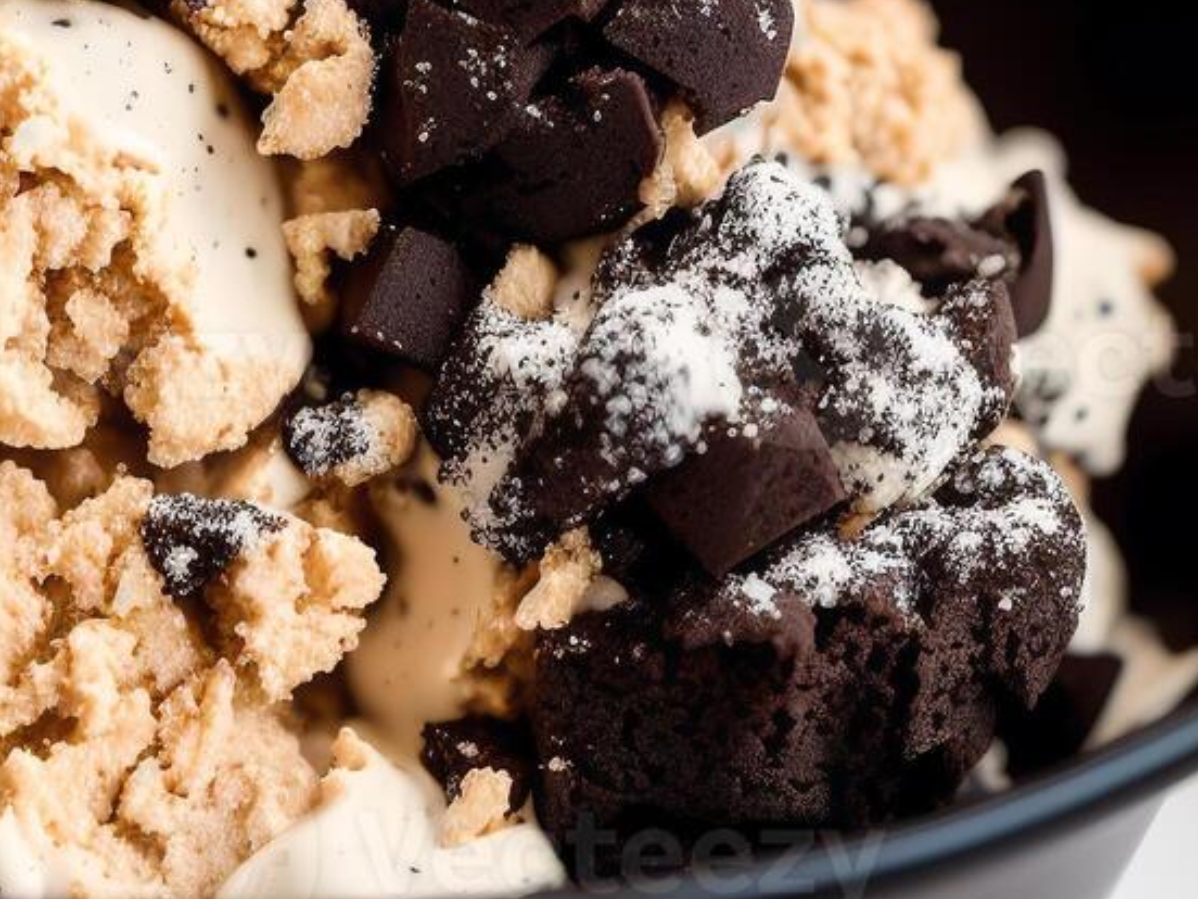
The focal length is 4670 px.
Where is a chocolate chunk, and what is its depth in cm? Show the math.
Location: (817, 667)
Edge pixels: (541, 782), (1084, 559)
Apparent size = √((1084 − 541)² + (782 − 559)²) = 587 px
Actual size ≈ 3.5 cm
Depth = focal length × actual size / apparent size = 4670 × 3.5 / 587 = 27.8 cm
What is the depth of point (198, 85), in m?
0.290
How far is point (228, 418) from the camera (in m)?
0.283
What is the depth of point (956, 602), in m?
0.276
